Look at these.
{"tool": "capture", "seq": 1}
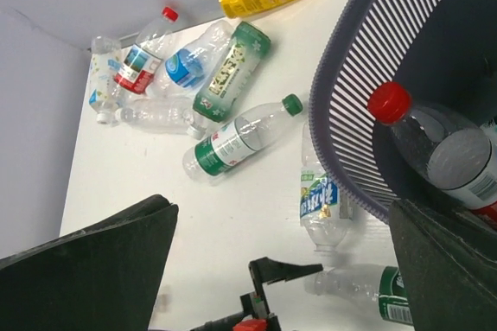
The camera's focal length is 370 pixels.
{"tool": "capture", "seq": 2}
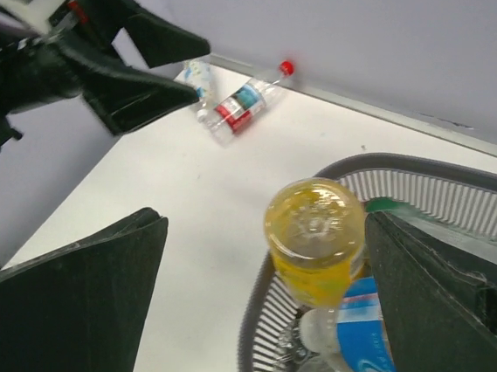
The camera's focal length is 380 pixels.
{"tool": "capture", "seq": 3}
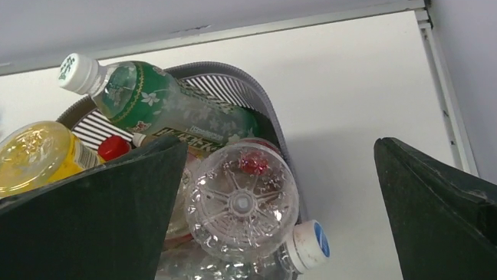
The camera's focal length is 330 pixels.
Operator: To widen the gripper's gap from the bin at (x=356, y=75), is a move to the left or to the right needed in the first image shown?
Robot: left
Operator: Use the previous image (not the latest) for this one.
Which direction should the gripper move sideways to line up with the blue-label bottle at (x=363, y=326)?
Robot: right
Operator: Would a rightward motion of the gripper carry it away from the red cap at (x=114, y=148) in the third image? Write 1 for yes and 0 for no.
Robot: 1
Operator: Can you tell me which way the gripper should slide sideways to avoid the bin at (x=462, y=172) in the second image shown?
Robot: left
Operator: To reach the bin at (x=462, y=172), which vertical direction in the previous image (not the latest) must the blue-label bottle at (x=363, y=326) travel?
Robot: up
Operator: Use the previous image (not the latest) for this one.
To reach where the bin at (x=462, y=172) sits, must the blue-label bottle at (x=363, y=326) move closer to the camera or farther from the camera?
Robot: farther
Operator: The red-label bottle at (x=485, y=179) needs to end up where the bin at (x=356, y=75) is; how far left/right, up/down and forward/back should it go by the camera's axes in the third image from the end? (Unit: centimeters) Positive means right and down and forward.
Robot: -11.3, -8.1, -2.7
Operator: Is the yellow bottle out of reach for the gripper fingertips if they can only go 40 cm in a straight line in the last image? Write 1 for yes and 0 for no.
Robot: 0
